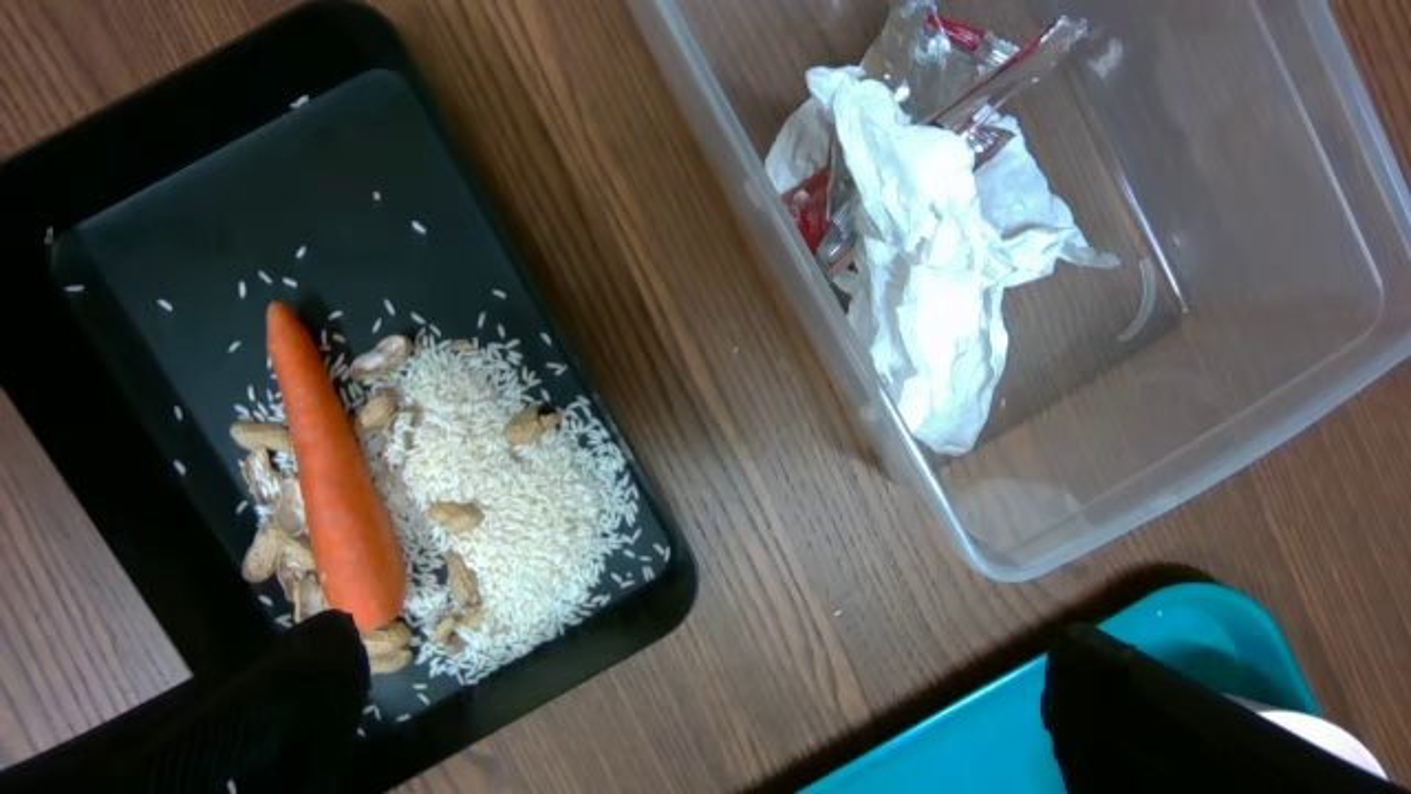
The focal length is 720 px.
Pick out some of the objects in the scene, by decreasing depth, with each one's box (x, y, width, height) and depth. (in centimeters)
1. teal tray: [805, 584, 513, 210], 33.1 cm
2. brown peanut: [448, 551, 33, 56], 30.3 cm
3. white rice pile: [351, 331, 286, 355], 30.3 cm
4. brown peanut: [505, 404, 57, 42], 30.2 cm
5. brown peanut: [428, 503, 55, 31], 29.9 cm
6. brown peanut: [351, 335, 63, 49], 29.7 cm
7. brown peanut: [362, 620, 50, 37], 29.6 cm
8. brown peanut: [243, 525, 44, 57], 29.4 cm
9. black tray: [0, 2, 694, 788], 29.4 cm
10. brown peanut: [357, 390, 40, 40], 29.4 cm
11. brown peanut: [229, 421, 64, 33], 29.3 cm
12. brown peanut: [240, 450, 42, 55], 29.3 cm
13. clear red plastic wrapper: [783, 168, 48, 83], 29.0 cm
14. orange carrot: [267, 302, 139, 329], 28.0 cm
15. clear plastic bin: [635, 0, 776, 580], 27.3 cm
16. white crumpled tissue: [767, 66, 351, 388], 25.1 cm

